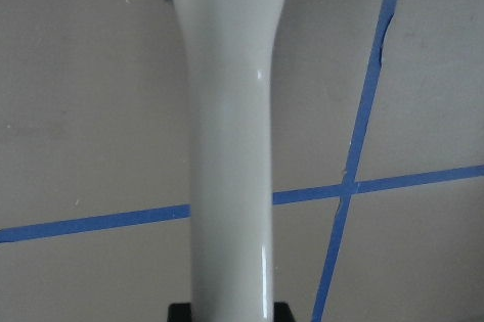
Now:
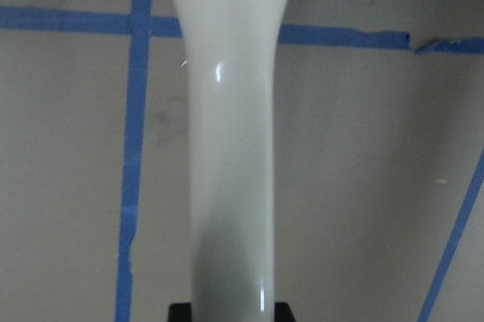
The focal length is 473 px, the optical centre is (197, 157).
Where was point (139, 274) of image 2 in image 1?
[388, 66]
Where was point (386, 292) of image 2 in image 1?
out of view
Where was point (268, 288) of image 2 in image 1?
moved
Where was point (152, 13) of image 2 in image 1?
out of view
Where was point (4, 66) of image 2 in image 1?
out of view
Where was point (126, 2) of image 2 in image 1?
out of view
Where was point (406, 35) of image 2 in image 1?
out of view
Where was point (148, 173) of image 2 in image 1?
out of view
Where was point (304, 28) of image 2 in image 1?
out of view
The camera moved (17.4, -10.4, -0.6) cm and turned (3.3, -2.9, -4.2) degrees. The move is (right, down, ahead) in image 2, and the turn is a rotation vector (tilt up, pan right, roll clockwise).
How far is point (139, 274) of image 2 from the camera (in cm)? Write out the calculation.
Match in image 1: (388, 66)
Lens distortion: small
With the camera's turn undone = (388, 66) rotated by (-3.3, 2.9, 4.2) degrees = (420, 107)
Parallax in x = 420 − 139 = 281 px
Pixels from centre = 420 − 197 = 223 px
Depth = (focal length × move right − pixels from centre × move ahead) / parallax = (473 × 17.4 − 223 × (-0.6)) / 281 = (8230.2 − (-133.8)) / 281 = 8364 / 281 = 29.8 cm
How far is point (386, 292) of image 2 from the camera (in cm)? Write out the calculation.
Match in image 1: out of view, so can't triangulate
Depth ≈ 35.5 cm
